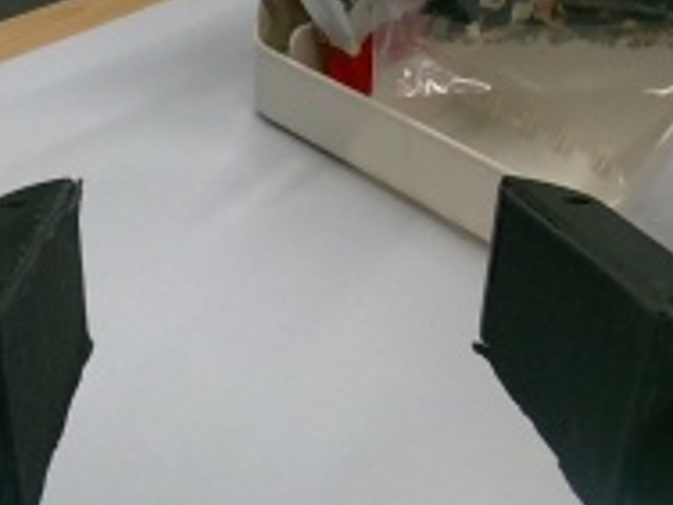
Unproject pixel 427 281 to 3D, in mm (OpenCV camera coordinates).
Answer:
(44, 14, 393)

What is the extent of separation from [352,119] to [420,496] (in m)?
0.209

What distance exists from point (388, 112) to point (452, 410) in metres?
0.159

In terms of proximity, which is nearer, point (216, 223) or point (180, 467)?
point (180, 467)

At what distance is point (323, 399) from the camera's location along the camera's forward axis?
322mm

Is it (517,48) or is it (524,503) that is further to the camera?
(517,48)

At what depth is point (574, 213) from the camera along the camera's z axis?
0.101 m

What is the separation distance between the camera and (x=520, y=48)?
45.6 cm

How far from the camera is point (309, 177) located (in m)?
0.441

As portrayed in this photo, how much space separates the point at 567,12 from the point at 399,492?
27.8 centimetres

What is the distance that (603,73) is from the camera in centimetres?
45.4

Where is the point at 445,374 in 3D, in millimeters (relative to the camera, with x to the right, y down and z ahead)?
(47, 54, 348)

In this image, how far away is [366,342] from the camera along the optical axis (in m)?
0.353

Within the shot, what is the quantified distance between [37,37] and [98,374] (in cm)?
32.3

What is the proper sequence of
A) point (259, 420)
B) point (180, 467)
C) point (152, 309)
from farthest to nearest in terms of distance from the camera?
point (152, 309)
point (259, 420)
point (180, 467)

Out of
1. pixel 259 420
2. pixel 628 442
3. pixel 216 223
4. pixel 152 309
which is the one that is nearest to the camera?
pixel 628 442

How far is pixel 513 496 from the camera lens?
307mm

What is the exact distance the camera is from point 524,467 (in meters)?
0.320

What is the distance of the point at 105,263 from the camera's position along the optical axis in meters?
0.354

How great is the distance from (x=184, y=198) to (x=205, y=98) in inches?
4.10

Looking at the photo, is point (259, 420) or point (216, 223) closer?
point (259, 420)

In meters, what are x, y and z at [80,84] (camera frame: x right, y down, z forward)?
(-0.159, -0.104, 0.467)
